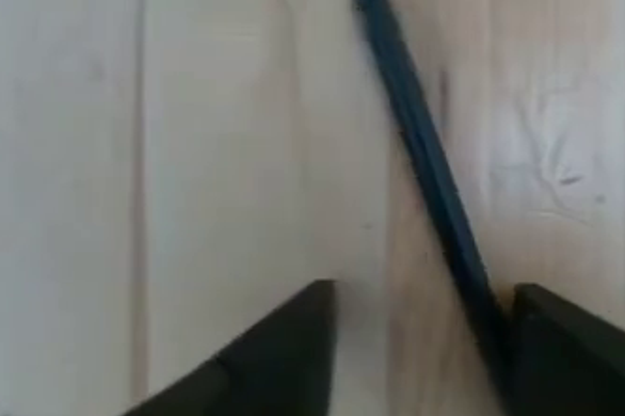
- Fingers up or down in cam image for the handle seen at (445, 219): up
